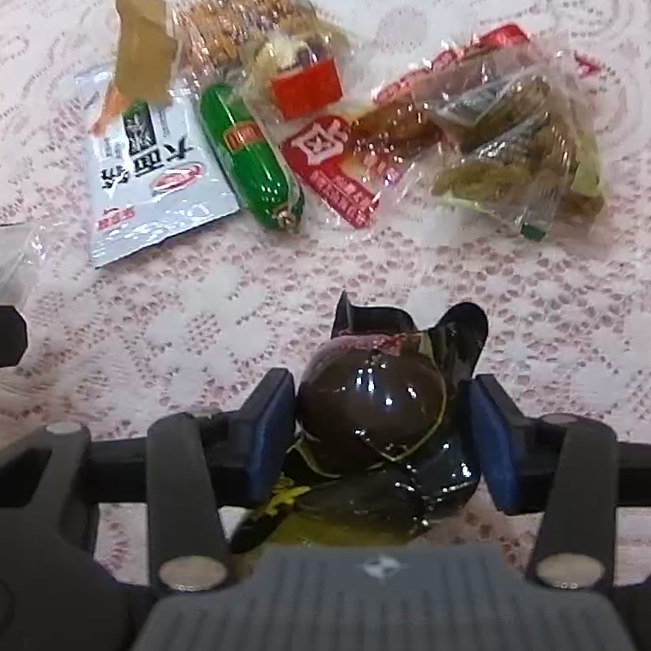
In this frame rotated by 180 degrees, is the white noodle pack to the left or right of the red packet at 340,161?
right
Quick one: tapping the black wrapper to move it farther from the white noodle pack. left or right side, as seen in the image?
left
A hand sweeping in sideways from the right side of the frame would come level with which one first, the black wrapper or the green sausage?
the black wrapper
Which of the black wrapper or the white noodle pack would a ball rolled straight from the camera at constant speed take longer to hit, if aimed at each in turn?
the white noodle pack
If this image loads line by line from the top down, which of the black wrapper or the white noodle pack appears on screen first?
the white noodle pack
